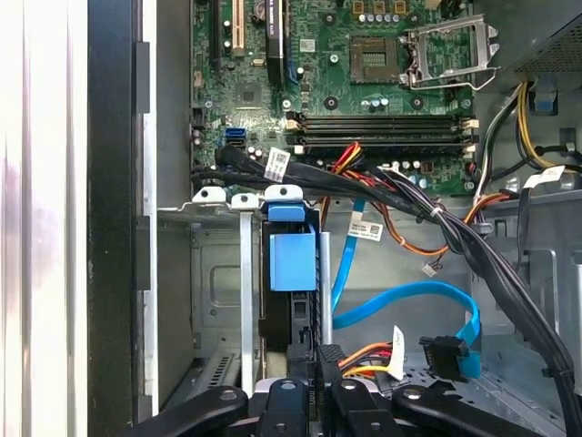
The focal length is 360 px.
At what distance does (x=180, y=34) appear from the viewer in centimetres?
28.0

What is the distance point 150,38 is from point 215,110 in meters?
0.15

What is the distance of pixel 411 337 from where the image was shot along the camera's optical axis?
324 mm

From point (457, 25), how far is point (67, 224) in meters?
0.38

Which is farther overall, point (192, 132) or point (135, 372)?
point (192, 132)

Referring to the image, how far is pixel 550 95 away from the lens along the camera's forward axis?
12.89 inches

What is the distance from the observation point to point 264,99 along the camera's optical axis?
0.31m

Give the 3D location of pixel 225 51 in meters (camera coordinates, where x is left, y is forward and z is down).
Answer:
(0.054, 0.309, -0.147)

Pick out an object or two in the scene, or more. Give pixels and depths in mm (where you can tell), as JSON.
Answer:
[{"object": "coloured wires", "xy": [366, 356]}, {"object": "drive", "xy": [292, 263], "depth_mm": 167}, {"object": "blue cable", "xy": [410, 289]}]

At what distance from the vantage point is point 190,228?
1.048 feet

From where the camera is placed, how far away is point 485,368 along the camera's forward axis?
0.31 metres

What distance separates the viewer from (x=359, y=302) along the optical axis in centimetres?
32.5

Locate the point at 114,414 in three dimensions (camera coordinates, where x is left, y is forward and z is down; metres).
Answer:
(0.072, 0.147, 0.079)

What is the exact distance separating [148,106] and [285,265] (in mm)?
93

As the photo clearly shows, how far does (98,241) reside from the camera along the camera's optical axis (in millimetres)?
149

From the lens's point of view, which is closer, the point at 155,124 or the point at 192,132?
the point at 155,124

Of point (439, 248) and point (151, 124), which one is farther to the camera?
point (439, 248)

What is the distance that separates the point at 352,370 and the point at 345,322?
50 millimetres
